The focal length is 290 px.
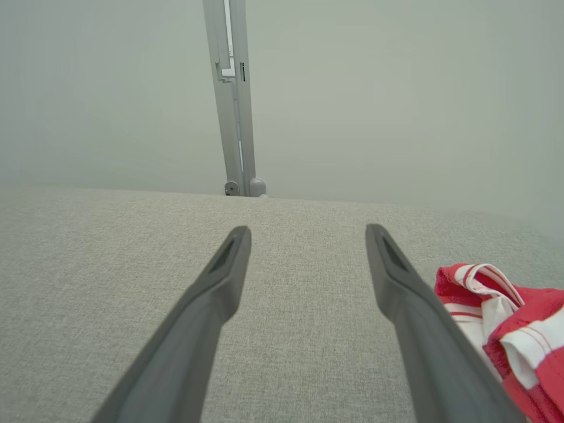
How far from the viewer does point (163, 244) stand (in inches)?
11.65

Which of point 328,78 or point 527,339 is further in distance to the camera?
point 328,78

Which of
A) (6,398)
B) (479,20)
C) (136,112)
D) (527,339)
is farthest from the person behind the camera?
(136,112)

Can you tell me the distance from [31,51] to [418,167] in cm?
83.4

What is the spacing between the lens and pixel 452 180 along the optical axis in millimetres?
622

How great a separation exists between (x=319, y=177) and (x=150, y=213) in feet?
1.31

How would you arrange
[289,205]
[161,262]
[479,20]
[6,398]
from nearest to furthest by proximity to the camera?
[6,398] < [161,262] < [289,205] < [479,20]

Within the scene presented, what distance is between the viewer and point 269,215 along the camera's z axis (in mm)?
348

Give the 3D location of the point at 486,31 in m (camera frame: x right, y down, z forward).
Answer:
(0.363, -0.321, 0.484)

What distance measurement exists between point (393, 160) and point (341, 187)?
0.412 feet

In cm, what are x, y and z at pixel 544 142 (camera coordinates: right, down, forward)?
(54.1, -14.3, 55.7)

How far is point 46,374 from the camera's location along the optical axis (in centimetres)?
18.8

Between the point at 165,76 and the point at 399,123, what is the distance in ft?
1.57

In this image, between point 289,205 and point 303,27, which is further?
point 303,27

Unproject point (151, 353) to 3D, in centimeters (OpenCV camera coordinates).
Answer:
(-2.8, 3.1, 6.3)

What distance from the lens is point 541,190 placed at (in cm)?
60.7

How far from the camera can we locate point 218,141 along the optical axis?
0.64 m

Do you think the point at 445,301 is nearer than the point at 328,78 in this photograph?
Yes

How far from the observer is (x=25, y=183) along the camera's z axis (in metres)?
0.75

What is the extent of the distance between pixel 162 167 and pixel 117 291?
1.604 feet

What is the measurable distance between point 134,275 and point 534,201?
0.80 metres

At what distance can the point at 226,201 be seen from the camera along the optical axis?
383 millimetres

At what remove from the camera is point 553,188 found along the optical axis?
0.60 metres
